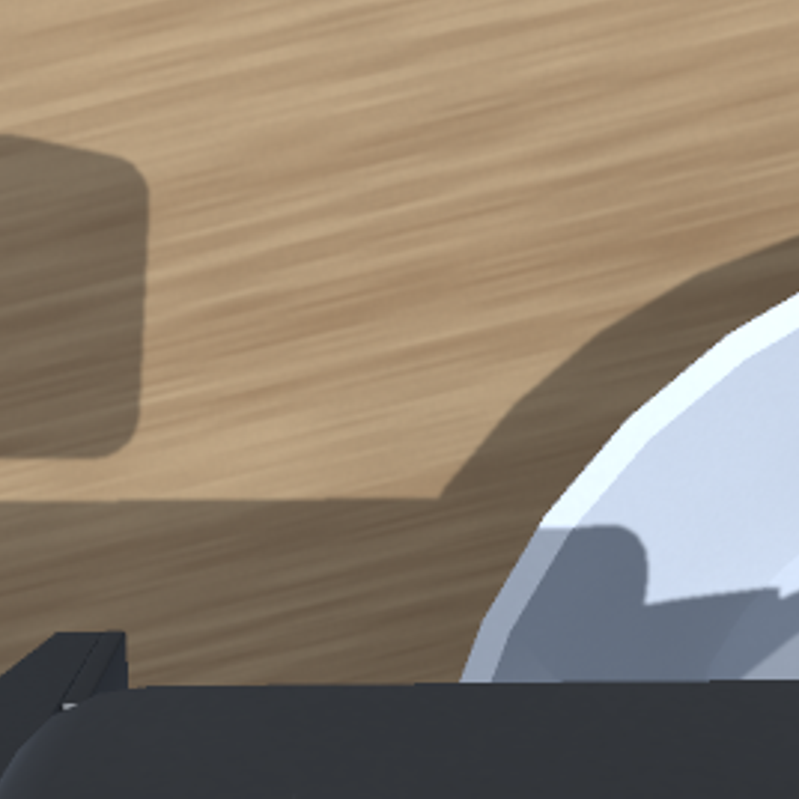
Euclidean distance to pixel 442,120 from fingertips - 5.9 cm.
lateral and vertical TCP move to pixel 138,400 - Left 4.3 cm; up 2.3 cm.
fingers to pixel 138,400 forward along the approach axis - 2.3 cm.
